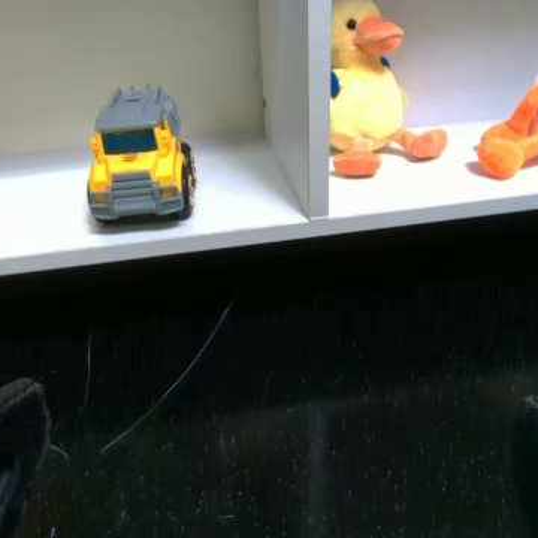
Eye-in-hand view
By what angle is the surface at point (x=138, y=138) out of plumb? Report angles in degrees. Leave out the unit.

3

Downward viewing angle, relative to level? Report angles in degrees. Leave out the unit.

34

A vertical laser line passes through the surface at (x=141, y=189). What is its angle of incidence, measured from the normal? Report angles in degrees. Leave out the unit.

72

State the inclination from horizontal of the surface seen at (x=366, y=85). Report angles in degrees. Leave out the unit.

57

